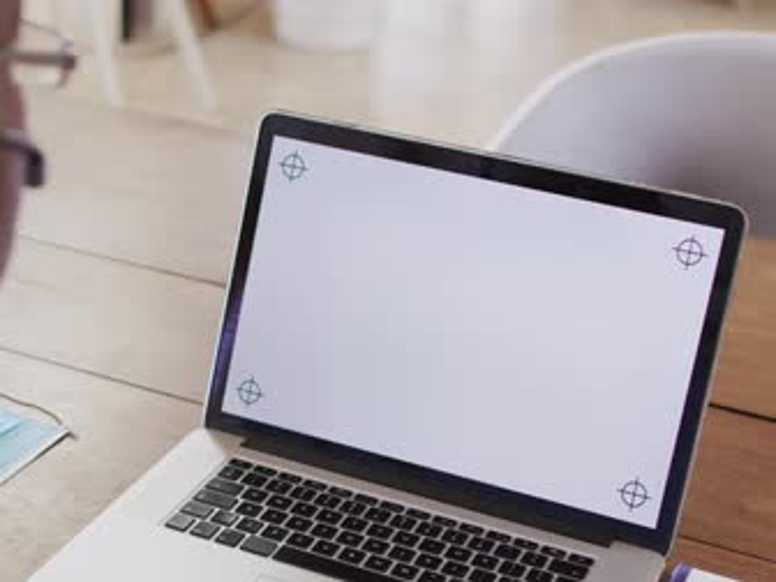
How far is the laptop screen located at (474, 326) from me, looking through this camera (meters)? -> around 1.6 m
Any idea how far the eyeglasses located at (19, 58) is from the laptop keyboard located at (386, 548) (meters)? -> around 0.5 m
